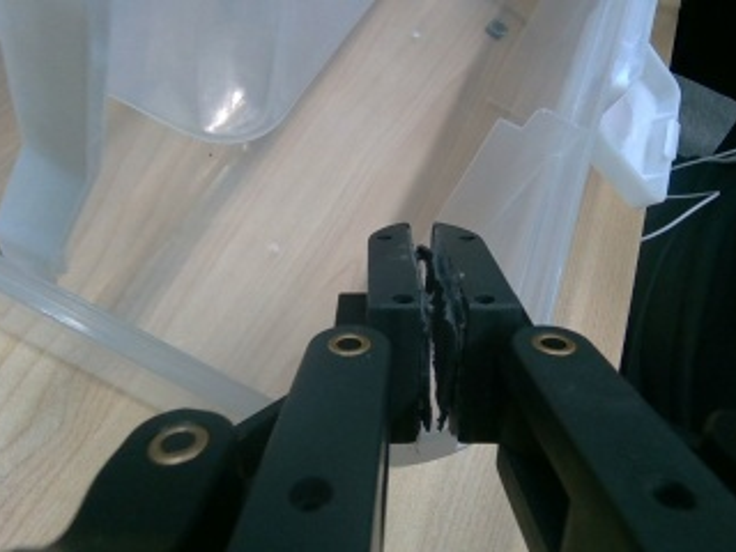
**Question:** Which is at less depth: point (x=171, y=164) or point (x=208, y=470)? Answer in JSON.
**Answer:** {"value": "point (x=208, y=470)"}

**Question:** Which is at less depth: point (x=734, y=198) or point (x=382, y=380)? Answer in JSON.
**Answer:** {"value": "point (x=382, y=380)"}

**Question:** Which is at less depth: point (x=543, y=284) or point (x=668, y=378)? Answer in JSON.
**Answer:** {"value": "point (x=543, y=284)"}

